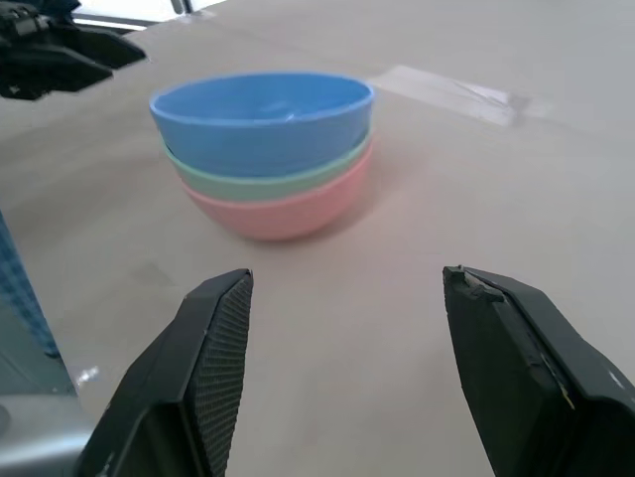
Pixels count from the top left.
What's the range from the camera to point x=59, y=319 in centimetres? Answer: ~24.4 cm.
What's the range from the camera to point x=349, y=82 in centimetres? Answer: ~26.4 cm.
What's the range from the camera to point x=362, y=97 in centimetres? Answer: ~25.4 cm.
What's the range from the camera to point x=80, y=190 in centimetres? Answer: ~34.3 cm.
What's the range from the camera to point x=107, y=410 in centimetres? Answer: ~5.8 cm.
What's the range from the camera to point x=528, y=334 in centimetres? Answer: ~6.6 cm.
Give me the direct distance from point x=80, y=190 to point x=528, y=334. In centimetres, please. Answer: ~37.2 cm.
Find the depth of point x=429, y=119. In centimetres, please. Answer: ~35.4 cm.
